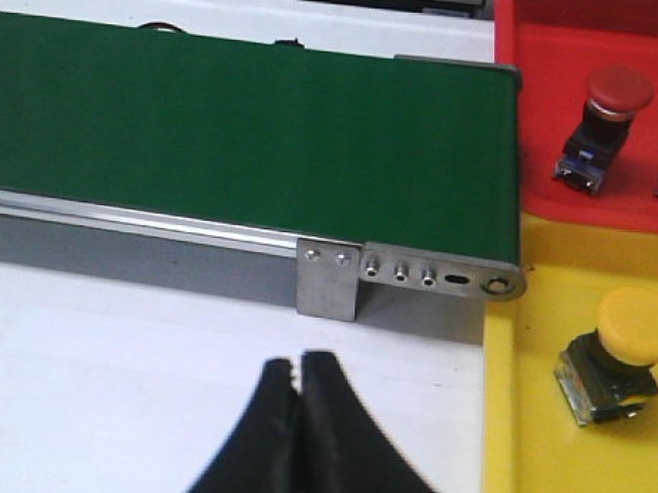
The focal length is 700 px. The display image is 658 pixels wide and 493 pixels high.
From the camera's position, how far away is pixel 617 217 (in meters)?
0.42

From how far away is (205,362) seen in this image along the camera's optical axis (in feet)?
1.27

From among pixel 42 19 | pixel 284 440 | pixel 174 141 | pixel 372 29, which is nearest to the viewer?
pixel 284 440

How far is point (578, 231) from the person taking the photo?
41.6 centimetres

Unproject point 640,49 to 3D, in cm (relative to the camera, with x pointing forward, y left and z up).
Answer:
(56.5, -24.4, 15.6)

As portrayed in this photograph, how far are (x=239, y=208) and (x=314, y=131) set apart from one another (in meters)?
0.07

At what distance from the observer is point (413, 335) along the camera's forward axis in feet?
1.32

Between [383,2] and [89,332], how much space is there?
37.5cm

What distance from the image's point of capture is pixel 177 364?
384mm

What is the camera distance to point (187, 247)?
43.5cm

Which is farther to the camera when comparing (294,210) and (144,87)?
(144,87)

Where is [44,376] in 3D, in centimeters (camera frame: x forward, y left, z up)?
(37.7, 15.4, -7.0)

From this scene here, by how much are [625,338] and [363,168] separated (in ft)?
0.50

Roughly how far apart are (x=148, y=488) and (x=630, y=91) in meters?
0.34

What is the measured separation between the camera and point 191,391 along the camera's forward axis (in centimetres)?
37.5

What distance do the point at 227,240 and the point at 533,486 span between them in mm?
192

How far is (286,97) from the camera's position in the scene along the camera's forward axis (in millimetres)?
415

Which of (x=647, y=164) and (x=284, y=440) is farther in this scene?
(x=647, y=164)

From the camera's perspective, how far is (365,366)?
0.39 m

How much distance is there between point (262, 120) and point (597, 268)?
8.52 inches

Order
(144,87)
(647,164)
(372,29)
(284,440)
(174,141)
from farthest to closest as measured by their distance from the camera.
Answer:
(372,29), (647,164), (144,87), (174,141), (284,440)

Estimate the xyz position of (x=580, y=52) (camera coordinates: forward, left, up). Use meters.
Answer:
(0.560, -0.197, 0.153)

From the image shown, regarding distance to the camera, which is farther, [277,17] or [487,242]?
[277,17]
